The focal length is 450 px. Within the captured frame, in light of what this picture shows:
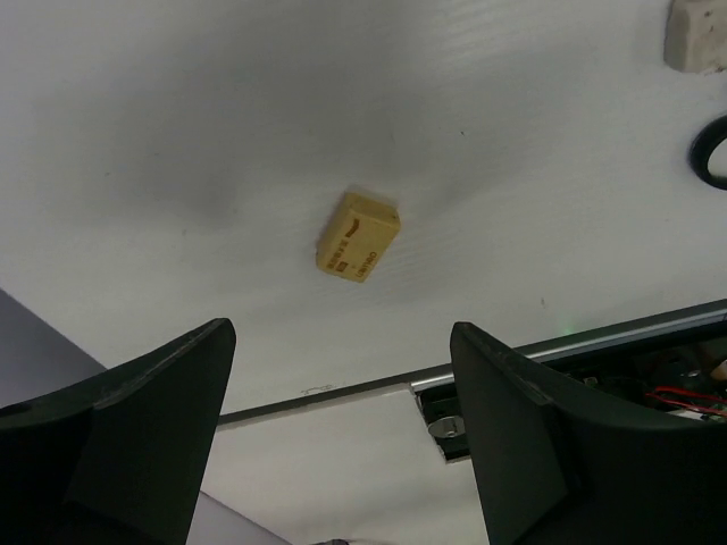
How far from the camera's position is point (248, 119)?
0.14 m

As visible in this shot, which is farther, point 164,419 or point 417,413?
point 417,413

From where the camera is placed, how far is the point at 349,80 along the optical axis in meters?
0.14

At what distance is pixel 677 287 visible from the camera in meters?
0.22

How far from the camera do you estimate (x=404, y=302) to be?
21.4cm

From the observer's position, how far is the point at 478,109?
0.479ft

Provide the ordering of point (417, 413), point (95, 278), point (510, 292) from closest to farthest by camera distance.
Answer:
point (95, 278) → point (510, 292) → point (417, 413)

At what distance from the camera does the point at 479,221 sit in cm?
18.0

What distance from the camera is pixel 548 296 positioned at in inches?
8.57

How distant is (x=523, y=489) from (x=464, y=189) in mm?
112

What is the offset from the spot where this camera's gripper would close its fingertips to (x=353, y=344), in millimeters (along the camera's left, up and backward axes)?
(-3, -17, -85)

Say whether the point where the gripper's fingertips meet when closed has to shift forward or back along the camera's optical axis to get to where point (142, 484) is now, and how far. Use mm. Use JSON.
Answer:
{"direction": "back", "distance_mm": 61}

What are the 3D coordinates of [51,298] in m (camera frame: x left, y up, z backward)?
(0.137, -0.008, -0.195)

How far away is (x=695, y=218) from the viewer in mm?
186

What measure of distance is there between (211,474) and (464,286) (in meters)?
0.25

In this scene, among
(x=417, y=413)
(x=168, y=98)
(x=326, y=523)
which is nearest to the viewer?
(x=168, y=98)

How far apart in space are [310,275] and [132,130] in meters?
0.09

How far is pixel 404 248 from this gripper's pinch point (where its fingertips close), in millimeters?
55

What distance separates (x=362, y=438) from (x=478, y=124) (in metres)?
0.23

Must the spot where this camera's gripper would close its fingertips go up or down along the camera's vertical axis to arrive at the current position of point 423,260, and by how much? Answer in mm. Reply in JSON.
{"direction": "up", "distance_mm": 25}

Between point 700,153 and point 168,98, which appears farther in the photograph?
point 700,153

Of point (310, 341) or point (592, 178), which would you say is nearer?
point (592, 178)

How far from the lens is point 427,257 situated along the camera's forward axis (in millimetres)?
193

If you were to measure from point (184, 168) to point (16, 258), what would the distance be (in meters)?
0.09

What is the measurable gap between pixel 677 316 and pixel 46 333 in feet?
1.09

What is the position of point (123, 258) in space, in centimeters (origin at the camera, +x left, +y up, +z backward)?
(9.7, 0.9, -18.1)

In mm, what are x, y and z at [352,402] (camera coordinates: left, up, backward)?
(4, -75, -271)
